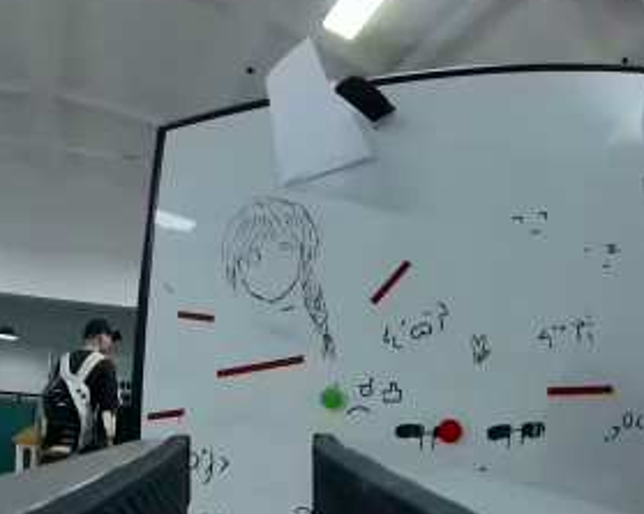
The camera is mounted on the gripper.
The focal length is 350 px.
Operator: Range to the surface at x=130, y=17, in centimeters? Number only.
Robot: 204.2
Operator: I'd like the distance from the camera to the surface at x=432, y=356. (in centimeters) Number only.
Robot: 45.9
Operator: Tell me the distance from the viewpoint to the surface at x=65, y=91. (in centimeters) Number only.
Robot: 243.8
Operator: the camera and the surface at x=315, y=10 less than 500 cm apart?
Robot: Yes.
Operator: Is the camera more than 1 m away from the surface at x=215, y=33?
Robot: Yes.
